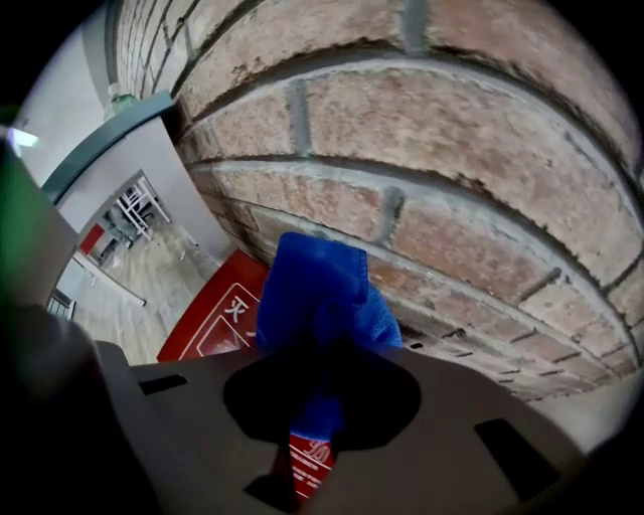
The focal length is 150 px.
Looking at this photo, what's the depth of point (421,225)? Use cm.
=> 8.3 cm
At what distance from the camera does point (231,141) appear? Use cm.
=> 11.1 cm
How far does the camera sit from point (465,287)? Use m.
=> 0.092 m
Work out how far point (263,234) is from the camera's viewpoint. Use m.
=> 0.229 m
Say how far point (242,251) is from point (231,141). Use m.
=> 0.125 m
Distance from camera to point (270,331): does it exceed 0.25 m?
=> No
